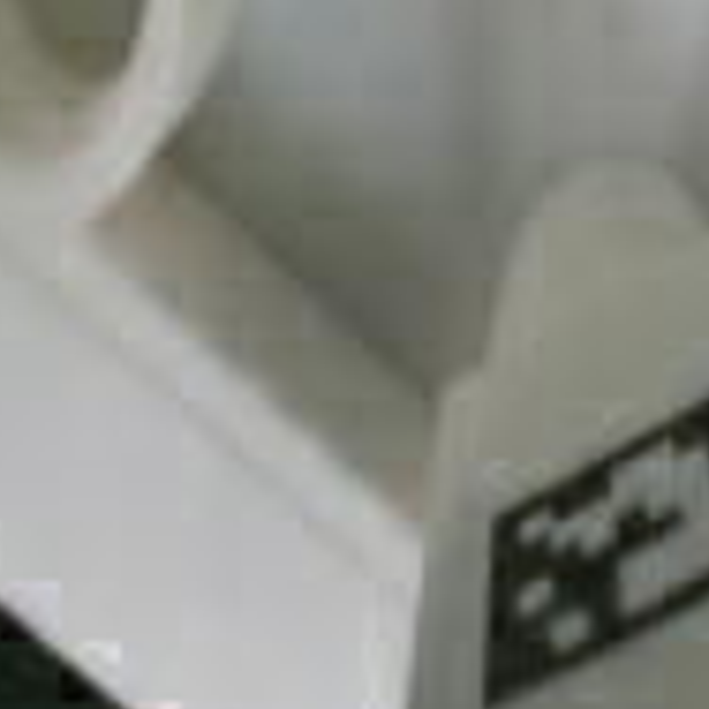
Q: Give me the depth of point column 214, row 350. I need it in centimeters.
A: Approx. 12.7 cm
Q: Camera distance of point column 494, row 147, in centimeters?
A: Approx. 14.5 cm
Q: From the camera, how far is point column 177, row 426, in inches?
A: Approx. 5.0 in
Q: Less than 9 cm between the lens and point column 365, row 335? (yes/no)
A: No
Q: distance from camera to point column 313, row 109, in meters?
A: Approx. 0.147 m
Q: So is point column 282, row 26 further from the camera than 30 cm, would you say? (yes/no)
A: No
